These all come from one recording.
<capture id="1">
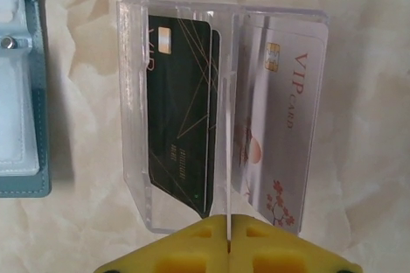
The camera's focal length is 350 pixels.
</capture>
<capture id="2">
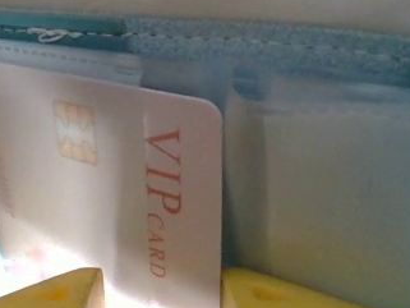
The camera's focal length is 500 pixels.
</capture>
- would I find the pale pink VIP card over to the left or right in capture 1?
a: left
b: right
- b
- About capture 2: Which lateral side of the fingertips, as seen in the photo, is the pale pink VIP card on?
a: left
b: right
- a
